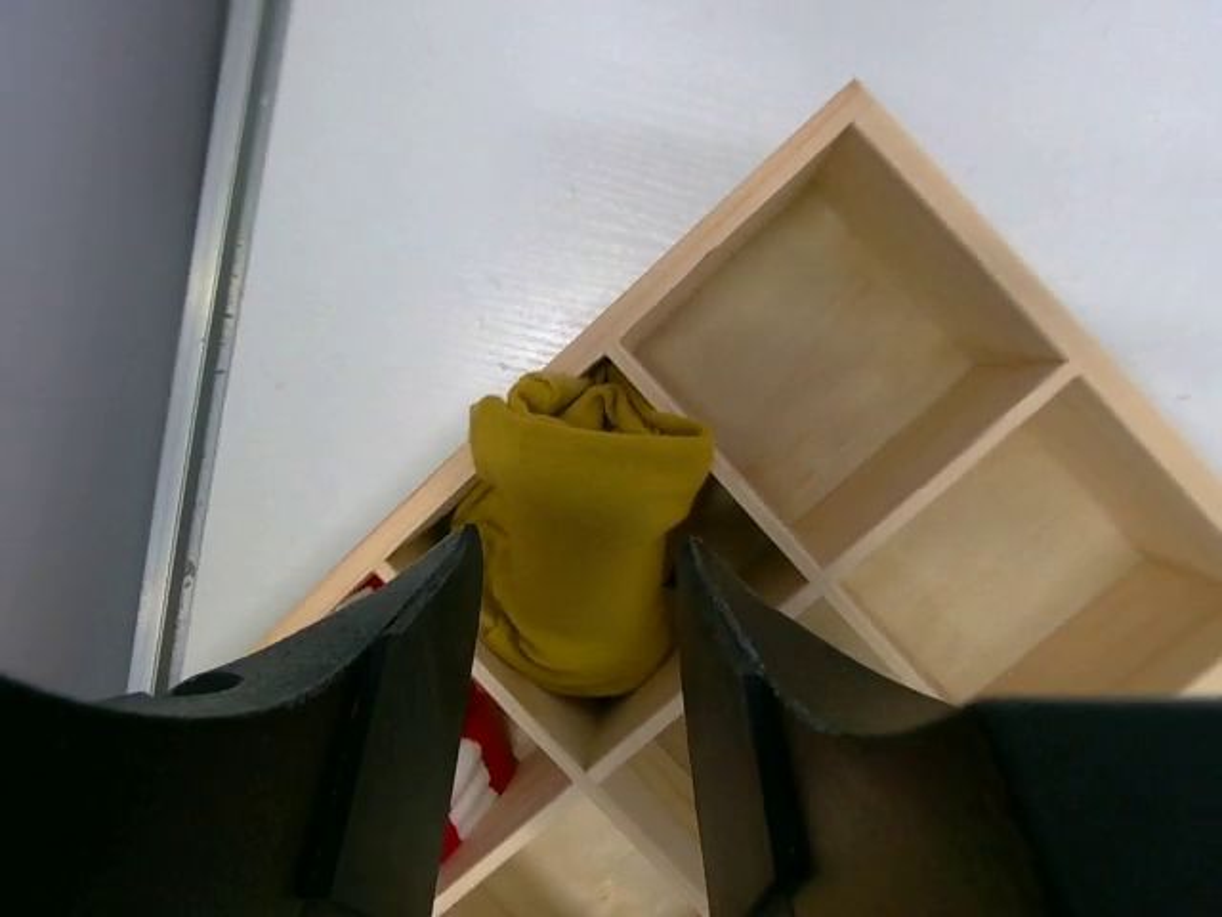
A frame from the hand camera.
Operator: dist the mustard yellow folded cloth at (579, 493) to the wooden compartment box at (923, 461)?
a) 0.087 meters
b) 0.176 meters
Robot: a
